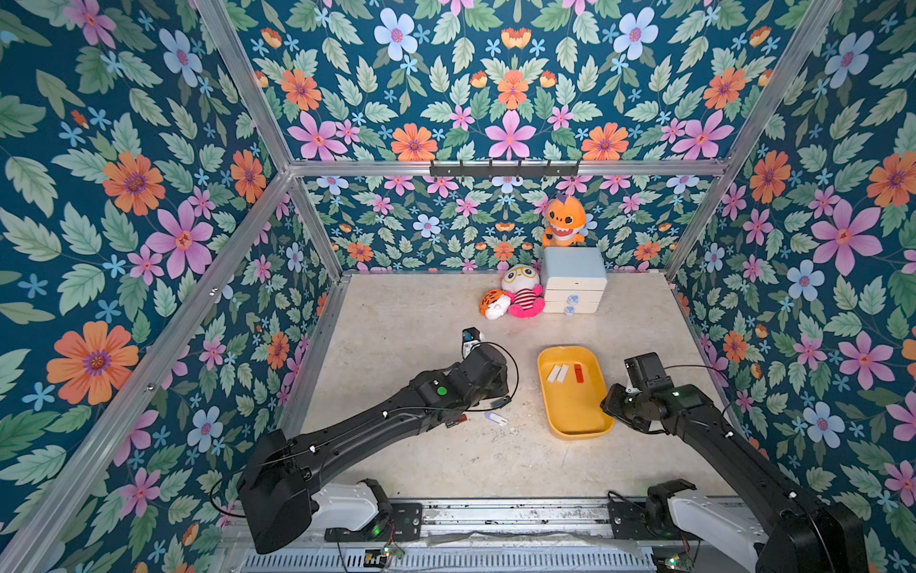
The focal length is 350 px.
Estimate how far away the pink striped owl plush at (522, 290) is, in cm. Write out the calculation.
Endpoints: (517, 263), (528, 318)
Physical size ≈ 18.5 cm
Size in the image = √((528 - 517)² + (318 - 263)²) = 56 px
Distance = focal length × physical size / size in the image = 350 × 18.5 / 56 = 115.6 cm
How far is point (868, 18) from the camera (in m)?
0.63
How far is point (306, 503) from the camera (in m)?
0.41
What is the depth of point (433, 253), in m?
1.21
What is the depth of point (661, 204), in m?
1.06
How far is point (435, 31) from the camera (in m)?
0.73
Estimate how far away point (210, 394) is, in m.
0.73
